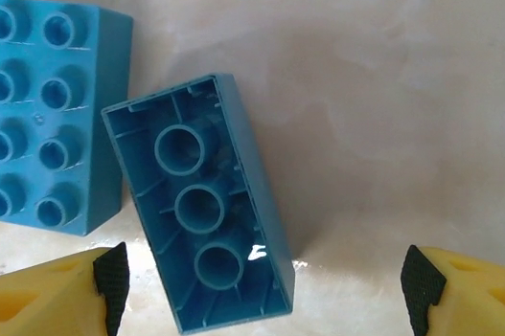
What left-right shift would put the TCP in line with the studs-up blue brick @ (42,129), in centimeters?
left: 6.1
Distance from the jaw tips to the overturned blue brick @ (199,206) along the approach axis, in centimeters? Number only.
1.6
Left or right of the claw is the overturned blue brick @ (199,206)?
left
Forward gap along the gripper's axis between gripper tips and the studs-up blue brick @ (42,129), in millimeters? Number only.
23
